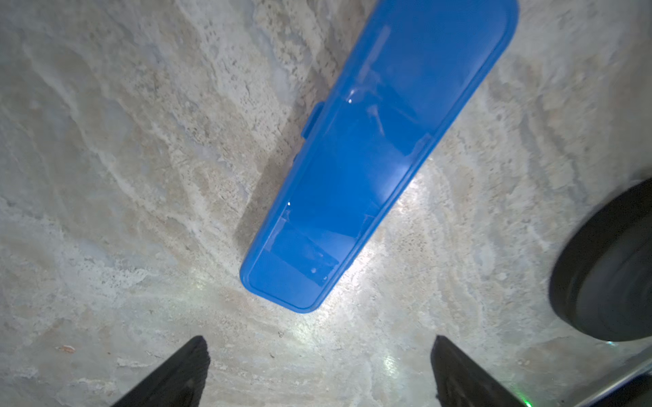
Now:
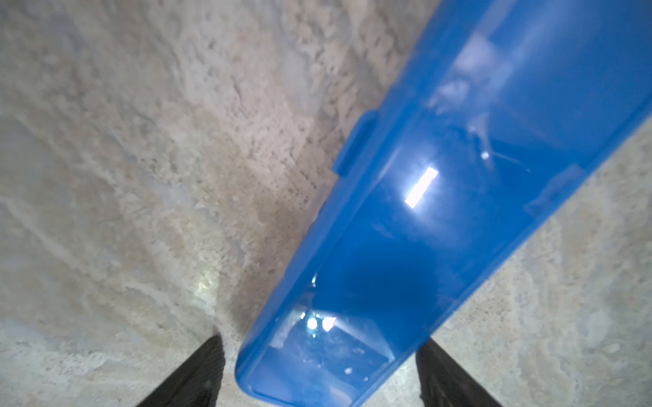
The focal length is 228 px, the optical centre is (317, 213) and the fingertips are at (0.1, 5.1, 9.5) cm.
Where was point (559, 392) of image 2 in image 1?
[472, 313]
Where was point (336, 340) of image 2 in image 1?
[305, 246]
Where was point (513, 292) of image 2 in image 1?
[426, 229]
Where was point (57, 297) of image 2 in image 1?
[120, 223]
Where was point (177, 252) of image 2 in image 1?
[204, 192]
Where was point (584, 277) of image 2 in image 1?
[471, 219]
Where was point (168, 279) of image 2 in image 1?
[196, 212]
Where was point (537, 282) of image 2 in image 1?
[440, 221]
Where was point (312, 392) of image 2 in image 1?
[290, 288]
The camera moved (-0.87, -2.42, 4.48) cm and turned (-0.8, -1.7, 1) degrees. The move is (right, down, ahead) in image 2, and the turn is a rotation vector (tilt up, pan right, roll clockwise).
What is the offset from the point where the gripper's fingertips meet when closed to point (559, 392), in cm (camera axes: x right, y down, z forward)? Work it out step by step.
Match in image 1: (472, 313)
Lens distortion: small
With the camera's turn undone = (472, 313) rotated by (0.8, 1.7, -1) degrees = (483, 308)
Shift in y = 308 − 392 = -84 px
Pixels from centre = 308 − 213 = 95 px
Depth = (focal length × move down − pixels from centre × move ahead) ÷ shift = (228 × (-2.42) − 95 × 4.48) ÷ (-84) = (-551.76 − 425.6) ÷ (-84) = -977.36 ÷ (-84) = 11.6 cm
Right of the camera ≈ 12.4 cm
Down from the camera ≈ 8.5 cm
From the fingertips = (right, down, depth) − fingertips = (12.4, 8.5, 11.6) − (0.1, 5.1, 9.5) = (12.3, 3.4, 2.1) cm
Is that point where the fingertips would close? no
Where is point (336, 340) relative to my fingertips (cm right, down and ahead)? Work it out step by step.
Match in image 1: (305, 246)
Lens distortion: small
With the camera's turn undone = (305, 246) rotated by (0.8, 1.7, -1) degrees = (312, 243)
Shift in y = 243 − 340 = -97 px
Pixels from centre = 243 − 213 = 30 px
Depth = (focal length × move down − pixels from centre × move ahead) ÷ shift = (228 × (-2.42) − 30 × 4.48) ÷ (-97) = (-551.76 − 134.4) ÷ (-97) = -686.16 ÷ (-97) = 7.1 cm
Right of the camera ≈ 0.6 cm
Down from the camera ≈ 3.7 cm
From the fingertips = (right, down, depth) − fingertips = (0.6, 3.7, 7.1) − (0.1, 5.1, 9.5) = (0.5, -1.4, -2.4) cm
Is that point where the fingertips would close? no
